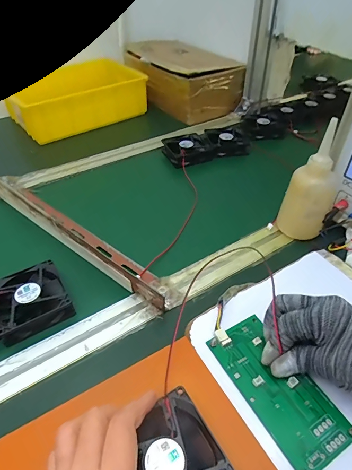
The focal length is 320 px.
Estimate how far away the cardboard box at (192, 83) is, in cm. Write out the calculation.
Opposite edges: (124, 61), (240, 101)
True size ≈ 30.9 cm
Size in pixels = √((240 - 124)² + (101 - 61)²) = 123 px
Distance = focal length · true size / size in pixels = 320 · 30.9 / 123 = 80.4 cm
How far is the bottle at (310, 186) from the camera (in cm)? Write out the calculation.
Opposite edges: (338, 119), (292, 239)
True size ≈ 17.0 cm
Size in pixels = √((338 - 292)² + (239 - 119)²) = 129 px
Distance = focal length · true size / size in pixels = 320 · 17.0 / 129 = 42.2 cm
